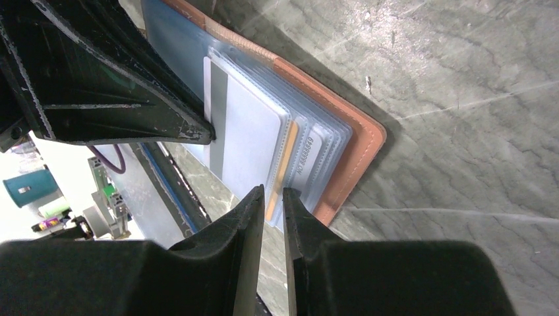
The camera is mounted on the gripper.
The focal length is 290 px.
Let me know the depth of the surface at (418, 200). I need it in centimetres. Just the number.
11.5
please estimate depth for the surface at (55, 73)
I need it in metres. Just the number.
0.134
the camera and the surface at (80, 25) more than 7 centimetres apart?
Yes.
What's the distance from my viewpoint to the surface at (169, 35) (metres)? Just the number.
0.158
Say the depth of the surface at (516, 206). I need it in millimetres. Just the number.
91
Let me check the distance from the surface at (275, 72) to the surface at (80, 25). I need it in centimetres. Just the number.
8.4
